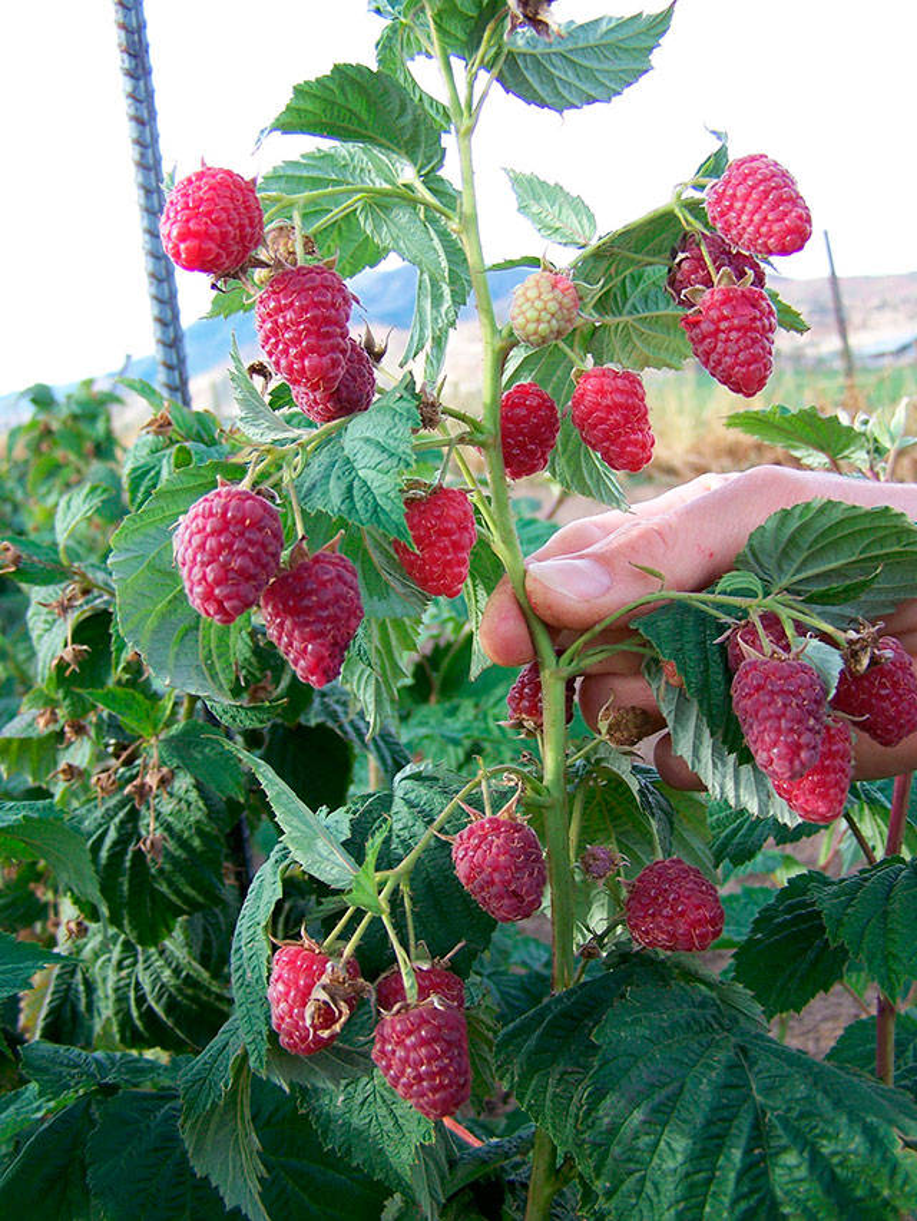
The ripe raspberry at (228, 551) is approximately 2 cm in width.
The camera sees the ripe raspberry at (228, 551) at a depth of 33 cm.
